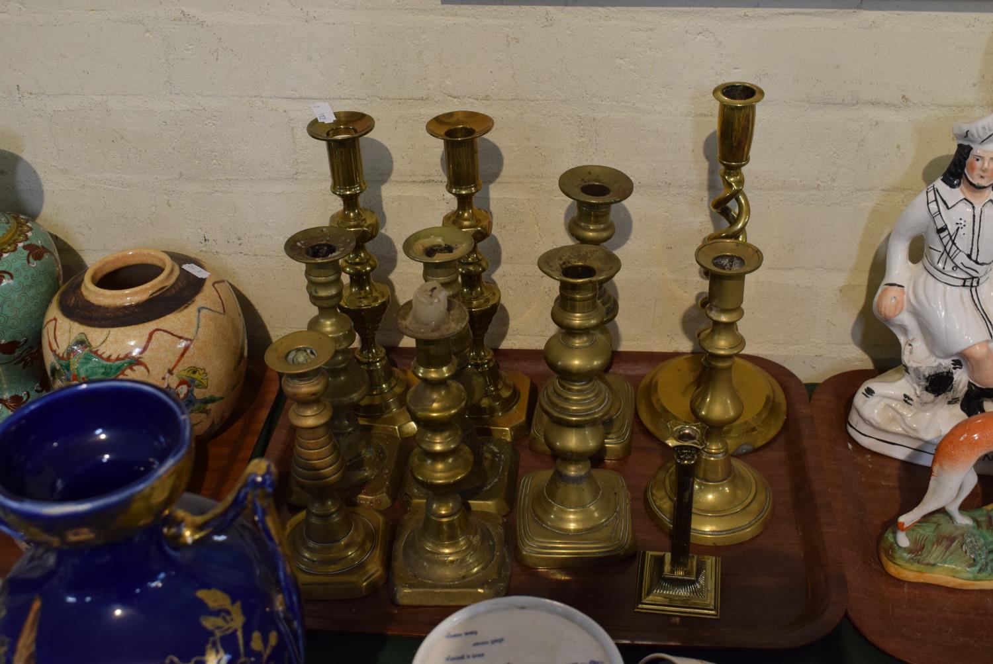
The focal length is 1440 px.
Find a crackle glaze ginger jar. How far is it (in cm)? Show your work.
Position in the image: (151, 331)
Opposite edges: (51, 301), (244, 358)
Span in pixels = √((244 − 51)² + (358 − 301)²) = 201 px
True span ≈ 16.8 cm
Distance = focal length × true span ÷ span in pixels = 1440 × 16.8 ÷ 201 = 120.4 cm
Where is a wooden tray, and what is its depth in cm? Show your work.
Position in the image: (755, 570)
Opposite edges: (282, 483), (834, 539)
Span in pixels = √((834 − 282)² + (539 − 483)²) = 555 px
True span ≈ 43.1 cm
Distance = focal length × true span ÷ span in pixels = 1440 × 43.1 ÷ 555 = 111.8 cm
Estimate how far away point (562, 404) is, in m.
1.082
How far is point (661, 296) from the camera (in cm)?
132.6
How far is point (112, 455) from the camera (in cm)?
88.8
